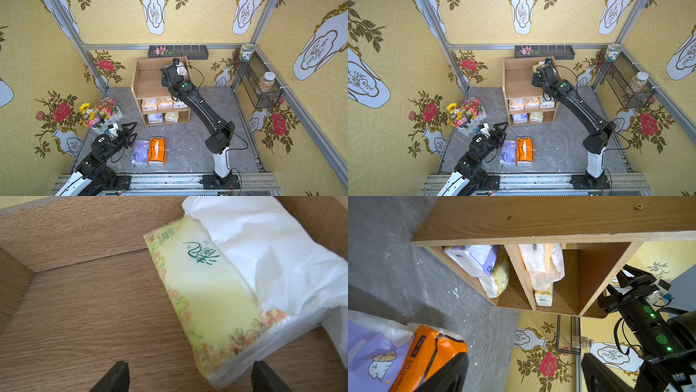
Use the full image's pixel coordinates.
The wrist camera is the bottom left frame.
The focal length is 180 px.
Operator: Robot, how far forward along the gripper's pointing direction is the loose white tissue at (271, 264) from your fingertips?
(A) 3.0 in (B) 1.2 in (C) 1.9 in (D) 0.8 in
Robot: (B)
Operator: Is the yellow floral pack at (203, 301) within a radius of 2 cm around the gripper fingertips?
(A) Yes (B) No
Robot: (B)
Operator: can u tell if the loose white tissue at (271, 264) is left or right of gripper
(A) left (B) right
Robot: (B)
